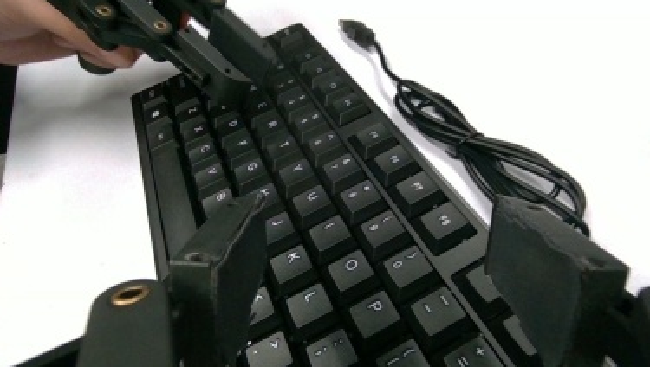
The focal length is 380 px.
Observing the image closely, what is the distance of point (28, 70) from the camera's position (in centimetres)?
34.7

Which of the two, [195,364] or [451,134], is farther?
[451,134]

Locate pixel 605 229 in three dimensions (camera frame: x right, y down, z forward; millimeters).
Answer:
(117, 19, 151)

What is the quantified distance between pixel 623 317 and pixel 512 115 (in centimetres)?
16.2

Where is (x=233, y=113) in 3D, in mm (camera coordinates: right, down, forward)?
(-52, -40, 217)

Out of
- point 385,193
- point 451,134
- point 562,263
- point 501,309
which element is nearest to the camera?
point 562,263

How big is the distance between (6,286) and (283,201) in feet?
0.49

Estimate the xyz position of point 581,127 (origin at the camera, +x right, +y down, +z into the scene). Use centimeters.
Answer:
(13.2, -2.9, 18.8)

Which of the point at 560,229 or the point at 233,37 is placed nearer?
the point at 560,229

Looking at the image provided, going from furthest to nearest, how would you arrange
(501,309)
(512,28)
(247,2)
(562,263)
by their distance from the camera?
1. (247,2)
2. (512,28)
3. (501,309)
4. (562,263)

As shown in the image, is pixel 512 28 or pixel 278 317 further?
pixel 512 28

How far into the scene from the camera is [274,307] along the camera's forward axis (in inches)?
5.49

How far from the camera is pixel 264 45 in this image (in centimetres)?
20.5

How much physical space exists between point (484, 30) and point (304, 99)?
14.4 centimetres

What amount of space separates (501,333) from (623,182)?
0.10 m

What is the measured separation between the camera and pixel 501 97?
21.2 centimetres

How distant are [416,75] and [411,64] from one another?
0.040ft

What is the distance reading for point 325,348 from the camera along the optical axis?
12.4 centimetres

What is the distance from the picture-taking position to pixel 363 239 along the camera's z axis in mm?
150

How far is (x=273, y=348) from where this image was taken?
128 mm

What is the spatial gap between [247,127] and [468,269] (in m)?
0.14

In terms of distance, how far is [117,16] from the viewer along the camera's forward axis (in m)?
0.18

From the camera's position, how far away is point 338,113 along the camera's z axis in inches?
7.71
